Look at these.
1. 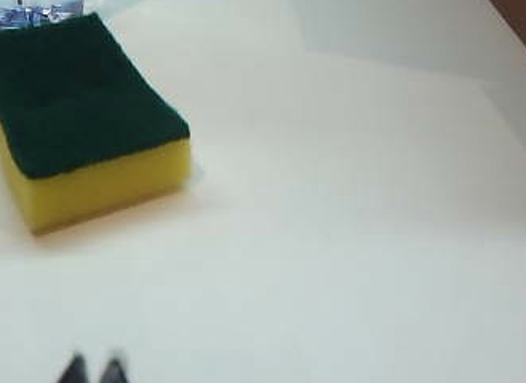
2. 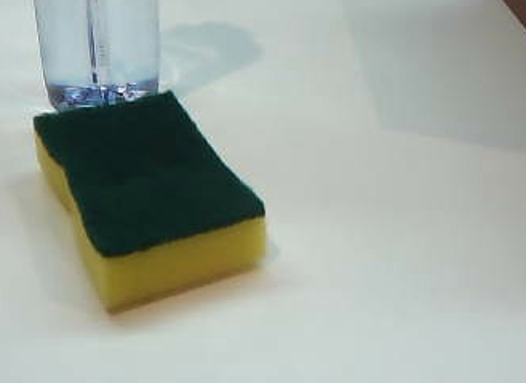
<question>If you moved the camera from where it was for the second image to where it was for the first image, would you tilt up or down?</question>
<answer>down</answer>
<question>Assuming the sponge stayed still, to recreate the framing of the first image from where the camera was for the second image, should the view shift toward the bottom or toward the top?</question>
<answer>toward the bottom</answer>
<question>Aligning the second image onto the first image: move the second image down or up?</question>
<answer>up</answer>
